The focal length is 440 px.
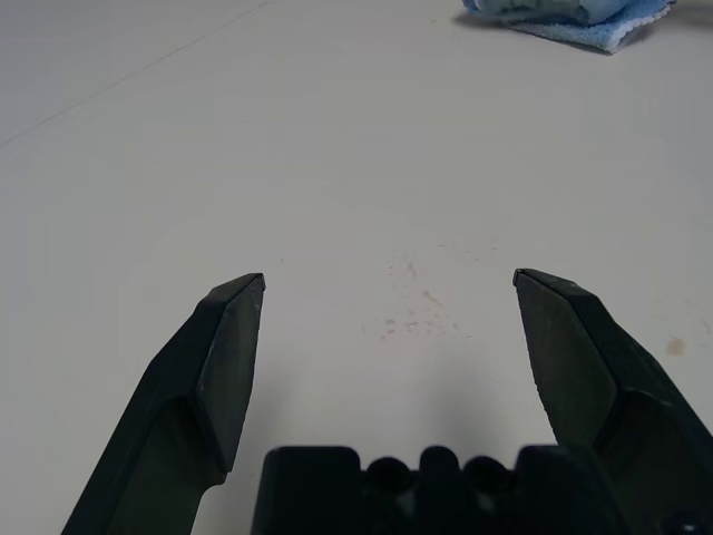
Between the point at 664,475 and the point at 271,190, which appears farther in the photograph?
the point at 271,190

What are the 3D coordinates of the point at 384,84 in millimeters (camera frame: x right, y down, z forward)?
(23, -157, 373)

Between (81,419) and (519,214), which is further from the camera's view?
(519,214)

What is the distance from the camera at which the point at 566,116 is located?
0.318 meters

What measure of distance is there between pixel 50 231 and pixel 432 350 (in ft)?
0.786

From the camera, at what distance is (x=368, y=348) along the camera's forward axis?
0.644 feet

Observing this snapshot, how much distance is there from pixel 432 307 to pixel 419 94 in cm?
21.8

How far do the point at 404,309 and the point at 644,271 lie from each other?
121mm

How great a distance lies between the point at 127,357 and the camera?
0.658 feet

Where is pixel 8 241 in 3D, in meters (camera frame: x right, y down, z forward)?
(-0.210, -0.016, 0.262)

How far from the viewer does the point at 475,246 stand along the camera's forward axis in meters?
0.236

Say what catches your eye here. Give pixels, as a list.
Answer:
- water [417, 307]

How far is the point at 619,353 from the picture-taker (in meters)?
0.079

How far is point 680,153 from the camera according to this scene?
279mm

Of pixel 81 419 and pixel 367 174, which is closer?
pixel 81 419

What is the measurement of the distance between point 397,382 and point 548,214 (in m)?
0.137

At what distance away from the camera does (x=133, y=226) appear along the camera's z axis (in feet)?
0.866

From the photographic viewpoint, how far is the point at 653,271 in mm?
216
